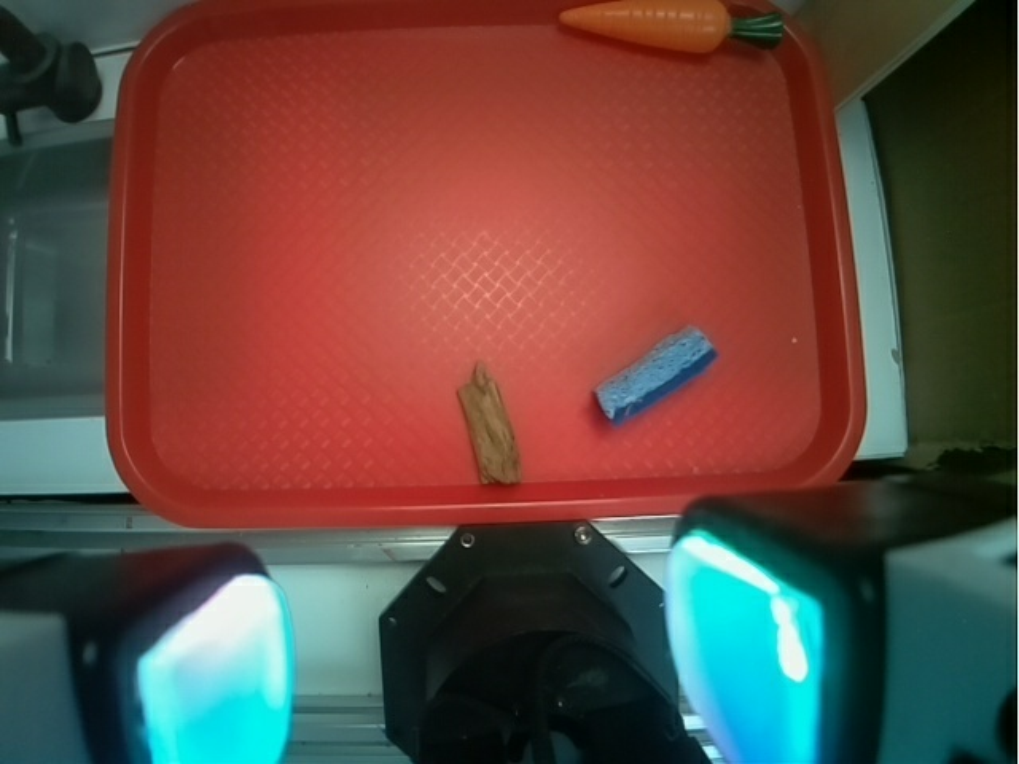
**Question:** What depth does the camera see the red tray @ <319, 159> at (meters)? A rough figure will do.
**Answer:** Around 0.29 meters.

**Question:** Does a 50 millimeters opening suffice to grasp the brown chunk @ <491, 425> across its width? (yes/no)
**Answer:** Yes.

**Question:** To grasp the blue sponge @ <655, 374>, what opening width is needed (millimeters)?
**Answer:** Around 24 millimeters.

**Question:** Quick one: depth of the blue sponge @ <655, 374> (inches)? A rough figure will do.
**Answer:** Around 11 inches.

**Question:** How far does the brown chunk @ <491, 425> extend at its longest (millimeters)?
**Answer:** Around 64 millimeters.

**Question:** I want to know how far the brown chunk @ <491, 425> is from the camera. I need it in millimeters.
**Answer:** Around 280 millimeters.

